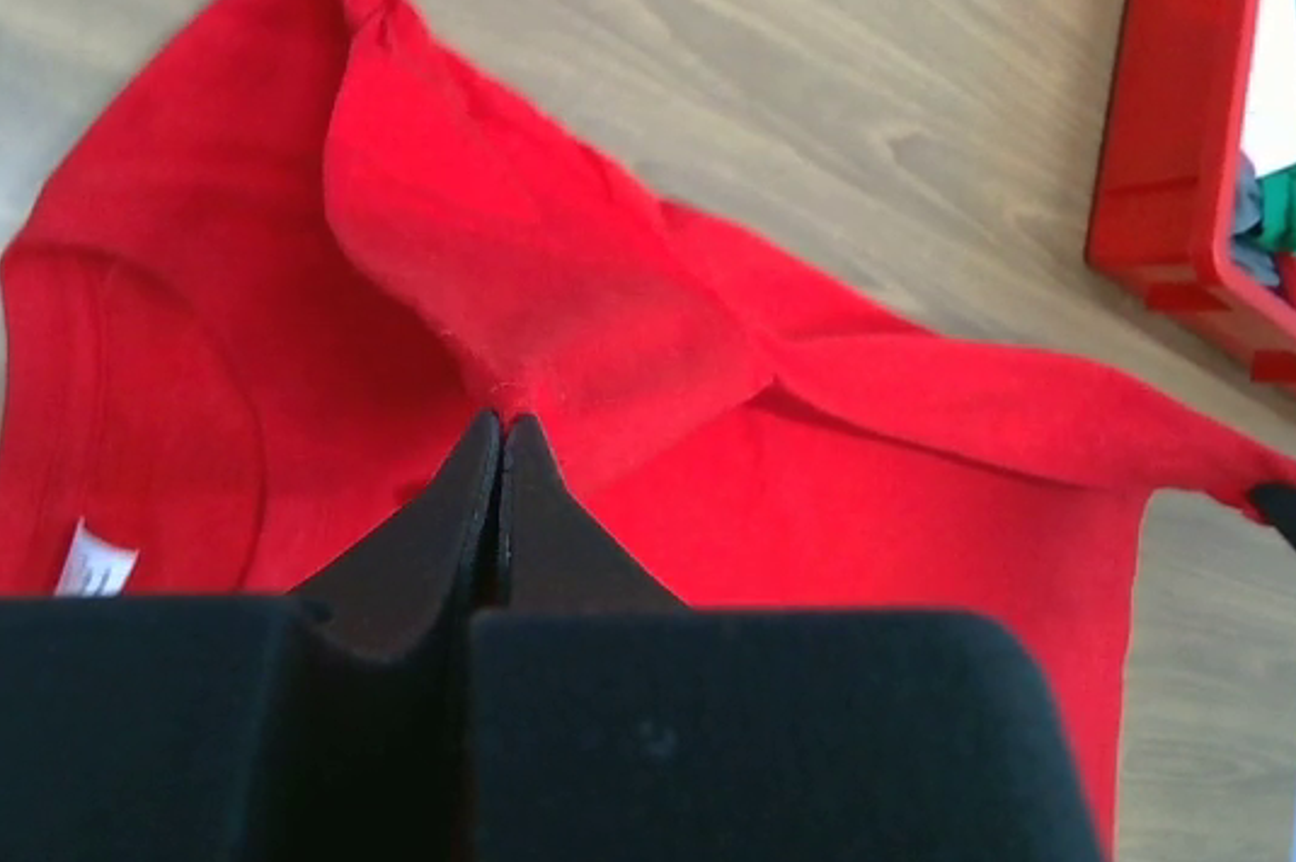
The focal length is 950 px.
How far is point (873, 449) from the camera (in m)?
0.440
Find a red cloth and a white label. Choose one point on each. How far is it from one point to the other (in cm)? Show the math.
Red cloth: at (313, 245), depth ≈ 31.0 cm
White label: at (98, 570), depth ≈ 26.0 cm
Difference across the image ≈ 10.5 cm
Depth difference = 31.0 - 26.0 = 5.0 cm
Straight-line distance = sqrt(difference across the image^2 + depth difference^2) = sqrt(10.5^2 + 5.0^2) = 11.6 cm
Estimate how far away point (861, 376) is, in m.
0.415
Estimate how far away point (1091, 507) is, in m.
0.532
